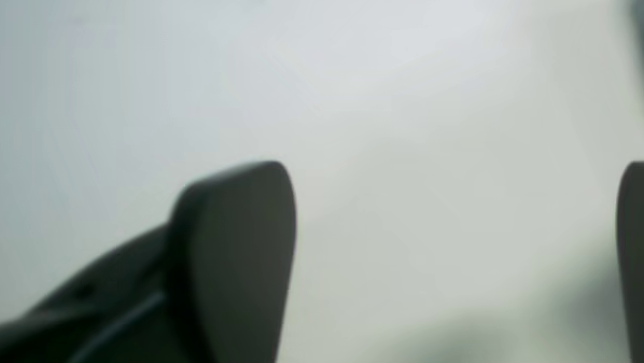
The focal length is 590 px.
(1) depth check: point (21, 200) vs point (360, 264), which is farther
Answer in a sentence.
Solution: Ranking point (21, 200) and point (360, 264) by depth, the farther comes out as point (21, 200).
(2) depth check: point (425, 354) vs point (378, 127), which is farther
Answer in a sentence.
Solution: Ranking point (425, 354) and point (378, 127) by depth, the farther comes out as point (378, 127).
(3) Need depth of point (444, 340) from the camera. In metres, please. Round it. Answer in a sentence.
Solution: Point (444, 340) has a depth from the camera of 0.18 metres.
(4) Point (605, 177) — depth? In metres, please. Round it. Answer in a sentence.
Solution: The estimated depth of point (605, 177) from the camera is 0.17 metres.
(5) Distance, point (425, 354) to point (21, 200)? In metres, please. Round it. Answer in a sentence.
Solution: Going straight from point (425, 354) to point (21, 200) covers 0.17 metres.
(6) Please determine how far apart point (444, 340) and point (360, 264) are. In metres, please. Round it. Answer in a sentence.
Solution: The segment joining point (444, 340) and point (360, 264) has a length of 0.04 metres.
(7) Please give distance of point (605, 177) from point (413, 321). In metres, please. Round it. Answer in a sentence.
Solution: Measured point to point, point (605, 177) and point (413, 321) are 0.08 metres apart.
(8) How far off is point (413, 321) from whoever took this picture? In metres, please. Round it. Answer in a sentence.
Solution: The distance from the camera to point (413, 321) is 0.18 metres.
